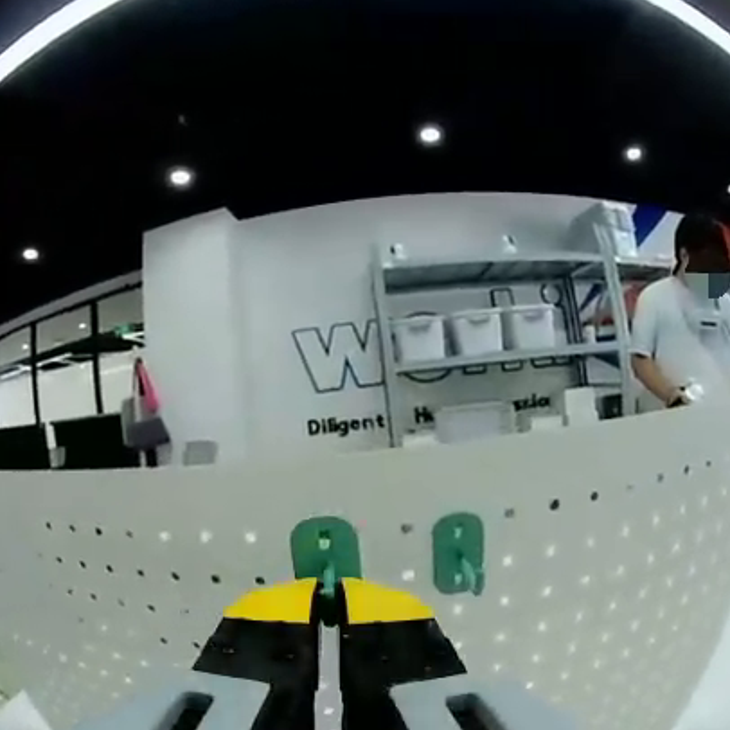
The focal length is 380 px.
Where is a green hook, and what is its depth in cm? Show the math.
Position in the image: (324, 547)
Endpoints: (294, 560), (359, 554)
Size in the image = √((359 − 294)² + (560 − 554)²) = 65 px
Actual size ≈ 2.4 cm
Depth = focal length × actual size / size in the image = 380 × 2.4 / 65 = 14.0 cm
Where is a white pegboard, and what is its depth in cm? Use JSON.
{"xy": [594, 552], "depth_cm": 16.0}
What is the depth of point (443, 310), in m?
2.507
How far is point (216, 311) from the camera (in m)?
2.415
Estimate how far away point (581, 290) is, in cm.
234.2
